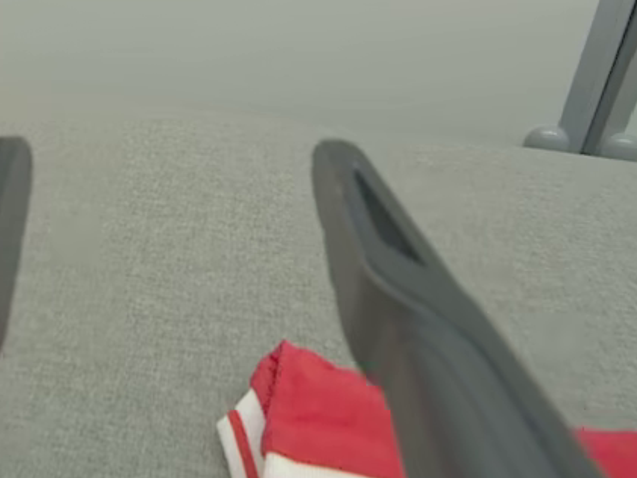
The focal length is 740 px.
larger camera distance the point at x=200, y=227 or the point at x=168, y=430: the point at x=200, y=227
depth at the point at x=471, y=46: 69.8 centimetres
camera-nearest of the point at x=586, y=401 and the point at x=88, y=433: the point at x=88, y=433
camera range to the point at x=156, y=304: 28.8 centimetres
real distance the point at x=380, y=354 to the point at x=156, y=304: 21.6 centimetres
the point at x=380, y=354 depth from viewpoint: 8.4 centimetres
3D dist the point at x=200, y=227 to the point at x=471, y=46: 44.8 centimetres
